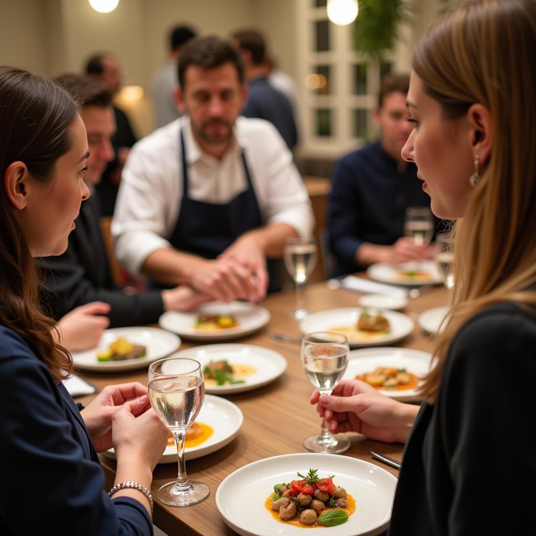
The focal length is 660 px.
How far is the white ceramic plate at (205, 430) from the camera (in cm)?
142.1
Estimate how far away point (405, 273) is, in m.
2.758
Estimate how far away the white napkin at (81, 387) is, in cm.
166.2
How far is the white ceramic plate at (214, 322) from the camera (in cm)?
220.3
